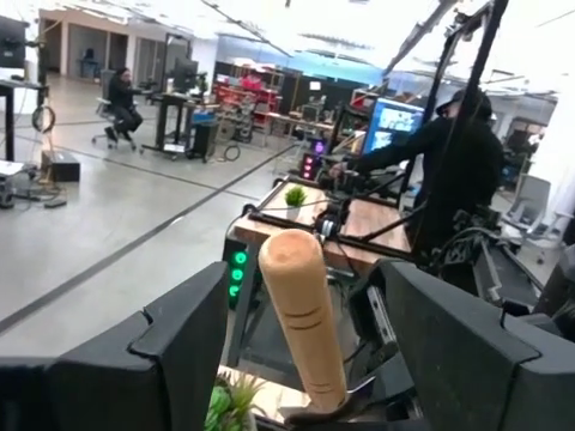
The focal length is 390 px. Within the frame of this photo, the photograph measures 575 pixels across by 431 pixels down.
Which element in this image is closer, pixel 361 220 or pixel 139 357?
pixel 139 357

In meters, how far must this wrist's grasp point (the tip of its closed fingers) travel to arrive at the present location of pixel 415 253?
1.75

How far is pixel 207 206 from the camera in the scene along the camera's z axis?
174.12 inches

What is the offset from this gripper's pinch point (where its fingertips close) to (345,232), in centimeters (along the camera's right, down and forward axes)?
(25.7, 6.0, 167.8)

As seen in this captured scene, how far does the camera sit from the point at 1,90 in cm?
341.1

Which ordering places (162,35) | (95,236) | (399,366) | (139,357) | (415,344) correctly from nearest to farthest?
(139,357) < (415,344) < (399,366) < (95,236) < (162,35)

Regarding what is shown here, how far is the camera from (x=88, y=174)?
4634mm

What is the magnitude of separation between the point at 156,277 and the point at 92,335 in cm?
74.3

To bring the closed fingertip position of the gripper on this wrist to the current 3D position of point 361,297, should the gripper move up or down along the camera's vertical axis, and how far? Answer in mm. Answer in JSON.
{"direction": "down", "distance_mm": 43}

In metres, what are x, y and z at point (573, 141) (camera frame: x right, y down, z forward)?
(3.406, -0.879, 4.723)

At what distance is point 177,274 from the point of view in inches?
112.60

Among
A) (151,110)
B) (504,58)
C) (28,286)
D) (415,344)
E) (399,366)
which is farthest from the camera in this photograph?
(151,110)

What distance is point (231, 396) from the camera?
0.54 m

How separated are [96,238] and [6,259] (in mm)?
673

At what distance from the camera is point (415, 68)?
5.62 m

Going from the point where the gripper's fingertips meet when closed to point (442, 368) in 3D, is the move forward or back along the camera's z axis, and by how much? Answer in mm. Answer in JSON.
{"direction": "back", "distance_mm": 31}

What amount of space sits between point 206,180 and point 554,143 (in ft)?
14.63

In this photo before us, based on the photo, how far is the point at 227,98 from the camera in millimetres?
6253

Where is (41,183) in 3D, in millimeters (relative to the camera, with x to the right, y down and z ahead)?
(-2534, -326, 3871)

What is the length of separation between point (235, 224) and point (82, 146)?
4.73 metres

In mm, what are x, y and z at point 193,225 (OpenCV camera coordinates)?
(-928, 101, 3786)

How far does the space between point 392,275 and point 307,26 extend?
6284mm

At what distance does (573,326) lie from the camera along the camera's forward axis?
22.2 centimetres

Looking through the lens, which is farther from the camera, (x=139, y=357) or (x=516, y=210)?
(x=516, y=210)

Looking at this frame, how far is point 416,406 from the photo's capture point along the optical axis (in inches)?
8.83

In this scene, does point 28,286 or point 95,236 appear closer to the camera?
point 28,286

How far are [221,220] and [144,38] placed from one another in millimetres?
3543
